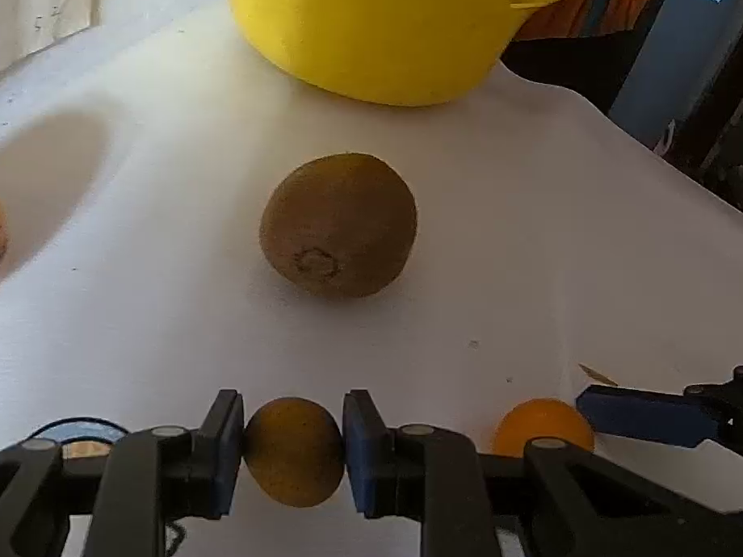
Give me the width of the small kiwi near (337, 224), please. [centimeters]
=> 5.8
hey which is further back, the yellow bowl or the small brown fruit near (293, 450)
=> yellow bowl
